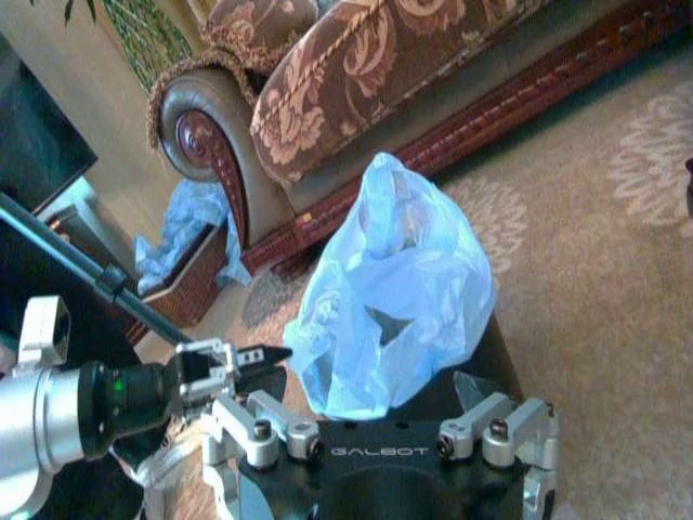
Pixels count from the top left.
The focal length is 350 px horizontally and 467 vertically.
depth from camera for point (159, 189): Approximately 2.521 m
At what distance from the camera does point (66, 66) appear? Approximately 2.196 m
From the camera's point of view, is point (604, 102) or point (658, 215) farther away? Point (604, 102)
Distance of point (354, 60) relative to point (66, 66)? Approximately 2.335 m
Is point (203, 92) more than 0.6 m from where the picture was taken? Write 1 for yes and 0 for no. 1
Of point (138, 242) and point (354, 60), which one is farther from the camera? Point (138, 242)
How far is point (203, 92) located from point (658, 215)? Approximately 1.078 m
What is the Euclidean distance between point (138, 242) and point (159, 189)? Approximately 1.055 m
